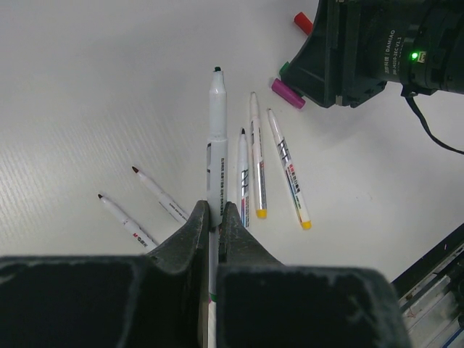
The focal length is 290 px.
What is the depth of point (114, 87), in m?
0.26
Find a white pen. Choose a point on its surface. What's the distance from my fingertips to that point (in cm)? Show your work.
Where the fingertips would meet: pixel (233, 211), depth ≈ 14.9 cm
White pen: pixel (283, 148), depth ≈ 29.4 cm
Ahead = object depth - fingertip depth = 29.4 - 14.9 = 14.5 cm
Right of the fingertips ≈ 5.2 cm
Down from the fingertips ≈ -4.7 cm
Total distance = √(ahead² + right² + down²) = √(14.5² + 5.2² + (-4.7)²) = 16.1 cm
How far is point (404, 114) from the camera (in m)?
0.37
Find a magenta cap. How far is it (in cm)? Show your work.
Pixel: (279, 87)
Opposite edges: (273, 82), (302, 106)
Size in pixels = √((302 - 273)² + (106 - 82)²) = 38 px
Physical size ≈ 4.0 cm
Distance = focal length · physical size / size in pixels = 290 · 4.0 / 38 = 30.5 cm
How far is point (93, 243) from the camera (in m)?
0.23
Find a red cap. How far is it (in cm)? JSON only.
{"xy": [301, 21], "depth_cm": 32.7}
